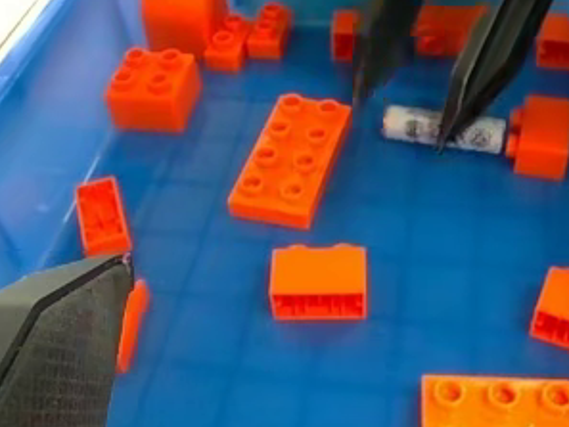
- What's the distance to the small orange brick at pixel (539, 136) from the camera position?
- Roughly 27.4 cm from the viewpoint.
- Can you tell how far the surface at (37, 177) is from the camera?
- That's 26.7 cm.
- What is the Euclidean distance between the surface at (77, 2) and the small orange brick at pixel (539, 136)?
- 18.2 cm
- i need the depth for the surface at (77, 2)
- 29.4 cm.
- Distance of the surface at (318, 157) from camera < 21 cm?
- No.
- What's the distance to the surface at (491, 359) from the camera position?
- 22.9 cm, roughly.
